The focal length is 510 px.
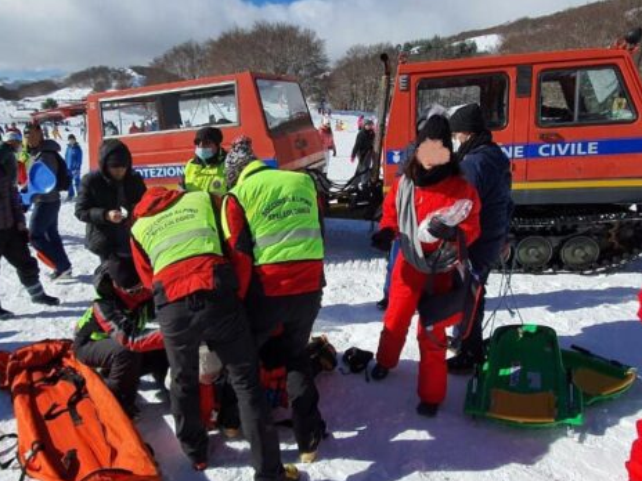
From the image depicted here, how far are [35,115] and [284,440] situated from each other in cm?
737

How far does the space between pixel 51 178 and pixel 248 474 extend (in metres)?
4.10

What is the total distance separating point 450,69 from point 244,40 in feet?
187

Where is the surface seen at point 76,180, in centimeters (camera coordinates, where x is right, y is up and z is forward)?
(-547, 136, 1154)

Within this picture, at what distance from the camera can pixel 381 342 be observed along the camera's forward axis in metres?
3.31

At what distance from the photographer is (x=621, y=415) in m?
2.94

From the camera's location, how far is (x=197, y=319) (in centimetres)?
219

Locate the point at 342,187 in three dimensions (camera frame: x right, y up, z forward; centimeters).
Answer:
(29, 70, 663)

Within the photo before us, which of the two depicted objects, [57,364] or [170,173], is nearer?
[57,364]

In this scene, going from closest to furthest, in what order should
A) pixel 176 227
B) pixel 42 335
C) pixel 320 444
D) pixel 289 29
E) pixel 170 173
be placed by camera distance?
1. pixel 176 227
2. pixel 320 444
3. pixel 42 335
4. pixel 170 173
5. pixel 289 29

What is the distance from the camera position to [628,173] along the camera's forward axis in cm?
489

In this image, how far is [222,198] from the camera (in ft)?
7.97

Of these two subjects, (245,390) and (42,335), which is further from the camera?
(42,335)

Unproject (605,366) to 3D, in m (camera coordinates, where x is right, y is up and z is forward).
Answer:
(1.80, -0.80, 3.18)

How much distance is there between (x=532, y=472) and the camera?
2530mm

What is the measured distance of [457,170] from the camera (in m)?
2.67

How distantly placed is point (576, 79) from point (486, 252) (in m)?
2.86

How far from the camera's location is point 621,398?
10.1 feet

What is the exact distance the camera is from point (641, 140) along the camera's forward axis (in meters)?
4.80

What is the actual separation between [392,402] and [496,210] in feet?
4.40

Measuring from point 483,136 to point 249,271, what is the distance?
1.72 m

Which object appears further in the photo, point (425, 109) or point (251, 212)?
point (425, 109)

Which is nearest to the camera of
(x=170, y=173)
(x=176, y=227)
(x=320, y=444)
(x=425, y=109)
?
(x=176, y=227)
